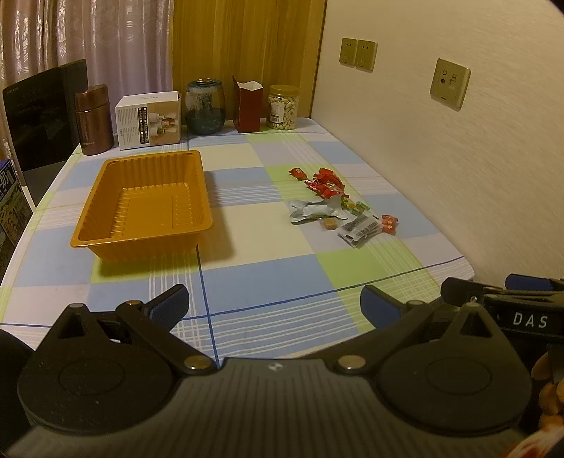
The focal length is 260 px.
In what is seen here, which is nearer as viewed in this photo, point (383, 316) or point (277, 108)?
point (383, 316)

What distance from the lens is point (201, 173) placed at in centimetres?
46.6

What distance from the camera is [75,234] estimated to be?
300mm

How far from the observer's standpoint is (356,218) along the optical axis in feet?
1.515

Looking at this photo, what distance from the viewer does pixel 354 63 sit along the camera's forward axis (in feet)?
2.126

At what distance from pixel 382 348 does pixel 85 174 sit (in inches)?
28.44

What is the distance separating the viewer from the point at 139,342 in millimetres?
70

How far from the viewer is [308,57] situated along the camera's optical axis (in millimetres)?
804

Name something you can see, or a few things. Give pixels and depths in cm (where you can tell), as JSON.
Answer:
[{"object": "empty orange plastic tray", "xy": [106, 243], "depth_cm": 30.2}, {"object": "red carton", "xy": [247, 104], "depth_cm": 72.4}, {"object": "white box", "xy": [148, 120], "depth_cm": 63.2}, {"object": "wall", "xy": [458, 159], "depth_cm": 41.0}, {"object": "brown flask", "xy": [93, 120], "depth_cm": 57.7}, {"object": "dark glass jar", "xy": [205, 107]}]

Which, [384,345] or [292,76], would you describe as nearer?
[384,345]

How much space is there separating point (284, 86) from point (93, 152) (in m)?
0.646

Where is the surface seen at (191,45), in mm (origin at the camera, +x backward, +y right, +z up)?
(-660, -260, 557)

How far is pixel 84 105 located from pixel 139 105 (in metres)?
0.176

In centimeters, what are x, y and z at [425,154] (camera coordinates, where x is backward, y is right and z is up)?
(-49.2, 33.1, 15.0)

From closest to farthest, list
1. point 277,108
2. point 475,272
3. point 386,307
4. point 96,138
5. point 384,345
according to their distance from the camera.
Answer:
point 384,345, point 386,307, point 475,272, point 96,138, point 277,108

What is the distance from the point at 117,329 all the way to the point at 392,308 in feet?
0.364

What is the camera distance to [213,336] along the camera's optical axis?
0.953 ft

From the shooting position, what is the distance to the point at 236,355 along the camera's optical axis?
27.4 centimetres
